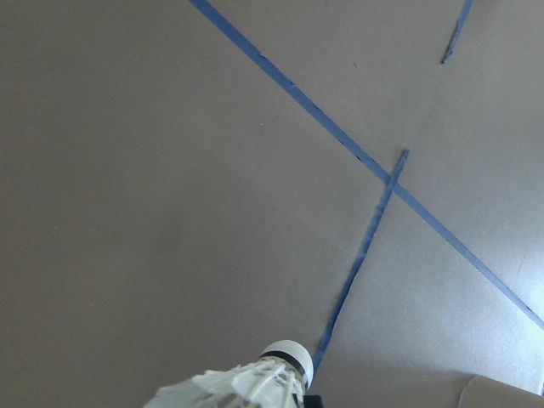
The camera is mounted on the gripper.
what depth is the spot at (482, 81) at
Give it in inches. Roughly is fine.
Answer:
Its depth is about 18 in.
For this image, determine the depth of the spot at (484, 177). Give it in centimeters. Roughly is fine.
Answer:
About 45 cm.
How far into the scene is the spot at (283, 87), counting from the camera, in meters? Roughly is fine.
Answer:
About 0.30 m from the camera.
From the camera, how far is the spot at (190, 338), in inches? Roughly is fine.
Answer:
10 in, roughly.
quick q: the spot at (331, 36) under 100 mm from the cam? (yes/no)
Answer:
No
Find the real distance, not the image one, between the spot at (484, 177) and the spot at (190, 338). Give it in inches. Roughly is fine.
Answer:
About 15 in, straight-line.
